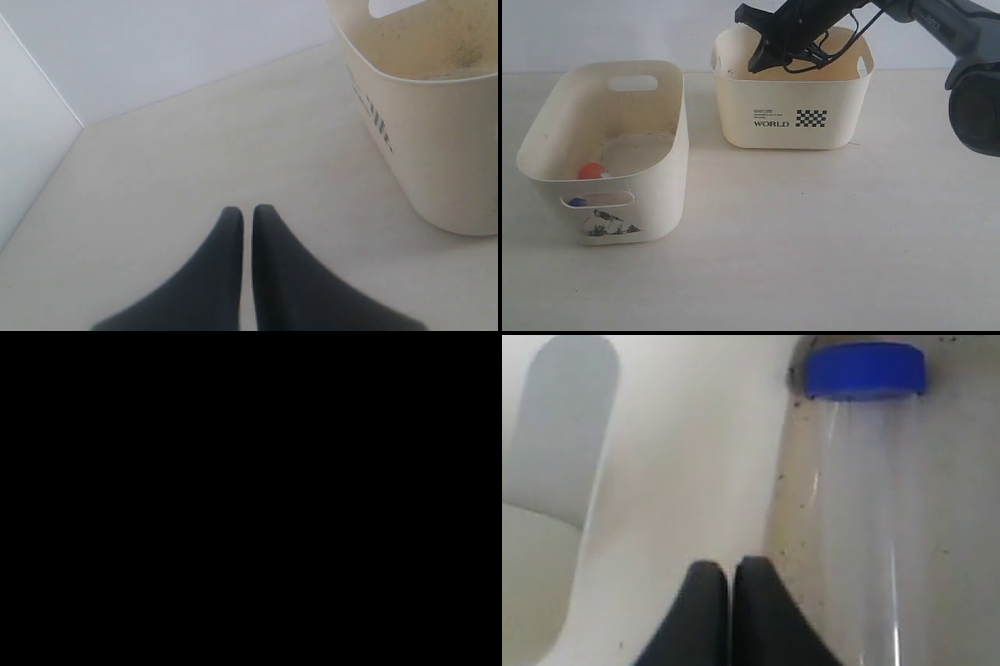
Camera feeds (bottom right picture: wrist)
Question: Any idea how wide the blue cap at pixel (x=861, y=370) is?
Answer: Approx. 17 mm.

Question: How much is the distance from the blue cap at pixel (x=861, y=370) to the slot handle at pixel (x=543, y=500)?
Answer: Approx. 163 mm.

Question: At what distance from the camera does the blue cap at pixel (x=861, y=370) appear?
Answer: Approx. 208 mm.

